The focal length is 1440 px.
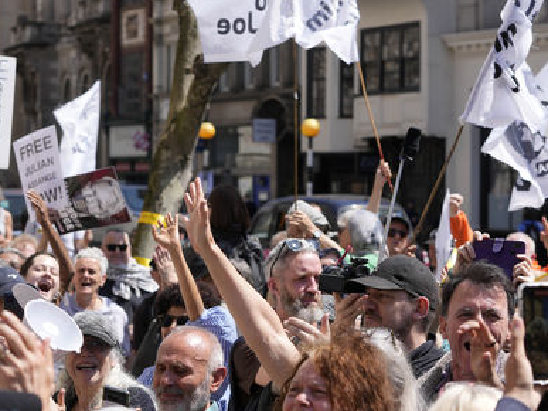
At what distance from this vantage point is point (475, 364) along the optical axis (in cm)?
404

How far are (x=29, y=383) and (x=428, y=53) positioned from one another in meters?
32.0

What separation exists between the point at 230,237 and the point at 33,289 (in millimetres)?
4250

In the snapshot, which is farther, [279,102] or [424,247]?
[279,102]

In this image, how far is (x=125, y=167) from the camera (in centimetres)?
5012

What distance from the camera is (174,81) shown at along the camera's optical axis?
1431cm

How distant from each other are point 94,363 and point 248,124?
36.5 meters

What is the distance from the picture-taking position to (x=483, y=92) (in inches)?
384

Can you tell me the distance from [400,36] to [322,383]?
32005 mm

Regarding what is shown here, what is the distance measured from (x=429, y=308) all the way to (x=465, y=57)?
94.2 ft

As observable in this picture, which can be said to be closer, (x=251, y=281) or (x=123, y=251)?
(x=251, y=281)

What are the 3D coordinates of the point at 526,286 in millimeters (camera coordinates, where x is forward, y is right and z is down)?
(3537, 616, 199)

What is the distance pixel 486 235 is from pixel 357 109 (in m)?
30.3

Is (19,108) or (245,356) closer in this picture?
(245,356)

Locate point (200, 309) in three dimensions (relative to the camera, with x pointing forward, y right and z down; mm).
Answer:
(6873, -353, 499)

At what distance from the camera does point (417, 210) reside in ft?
110

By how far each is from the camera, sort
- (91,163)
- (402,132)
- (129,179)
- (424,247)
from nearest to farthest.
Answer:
(91,163)
(424,247)
(402,132)
(129,179)

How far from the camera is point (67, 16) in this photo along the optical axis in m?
61.4

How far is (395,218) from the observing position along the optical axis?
38.7 feet

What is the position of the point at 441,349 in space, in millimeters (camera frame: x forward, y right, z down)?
(5884, 681, 587)

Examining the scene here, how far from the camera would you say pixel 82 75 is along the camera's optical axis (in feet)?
190

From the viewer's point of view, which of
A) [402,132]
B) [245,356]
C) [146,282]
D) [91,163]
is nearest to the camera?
[245,356]

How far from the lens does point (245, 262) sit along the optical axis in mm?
8785
